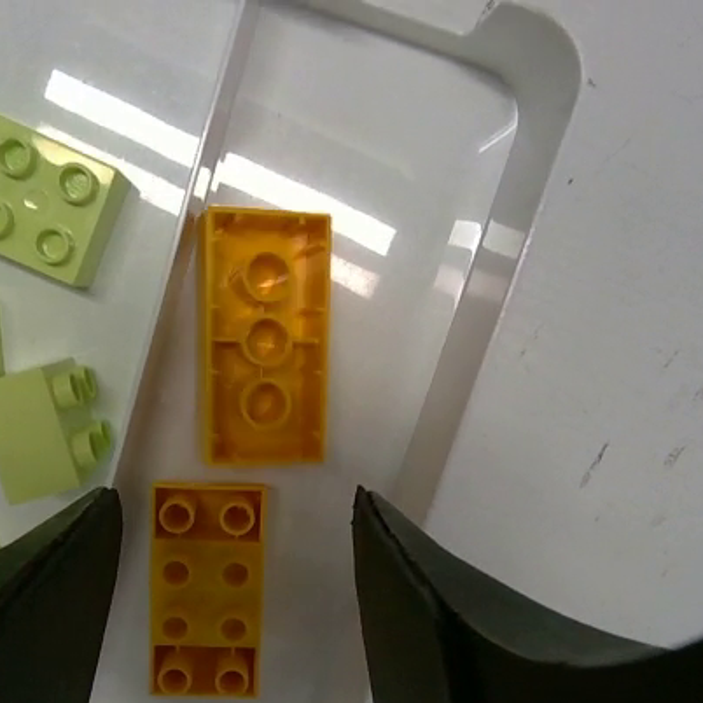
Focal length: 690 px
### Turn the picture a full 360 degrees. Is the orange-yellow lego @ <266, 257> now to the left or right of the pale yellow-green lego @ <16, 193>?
right

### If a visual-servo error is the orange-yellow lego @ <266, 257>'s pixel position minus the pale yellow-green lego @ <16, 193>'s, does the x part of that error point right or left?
right

